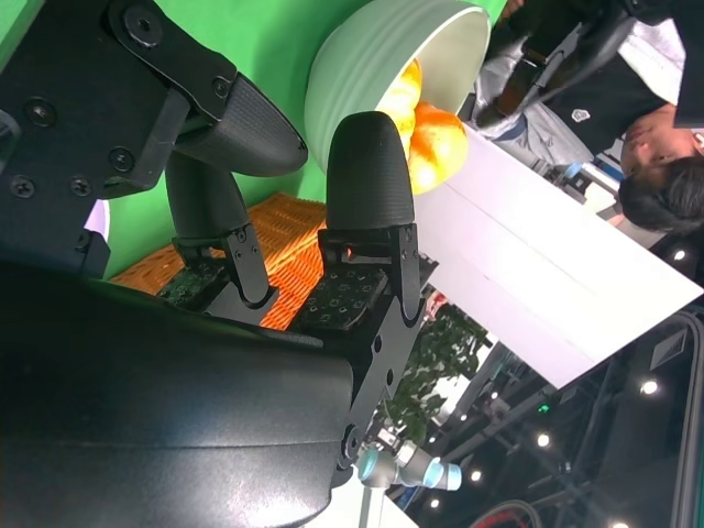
### Which lies at the greater depth: the point at (209, 25) or the point at (441, 373)?
A: the point at (209, 25) B: the point at (441, 373)
B

### Which lies at the greater depth: the point at (558, 501) or the point at (450, 277)?
A: the point at (558, 501) B: the point at (450, 277)
A

### Which lies at the greater depth: the point at (437, 306) or the point at (538, 394)?
A: the point at (437, 306) B: the point at (538, 394)
B

### What is the depth value of the point at (650, 483)?
A: 1.73 m B: 3.40 m
B

### Please compute the straight-line distance between the point at (538, 394) and the point at (441, 373).
A: 1.44 m B: 2.19 m C: 3.32 m D: 5.04 m
A

### If you stretched a string from the point at (209, 25) straight to the point at (450, 277), how long would it be?
A: 2.81 m B: 1.64 m C: 4.80 m D: 8.21 m
A

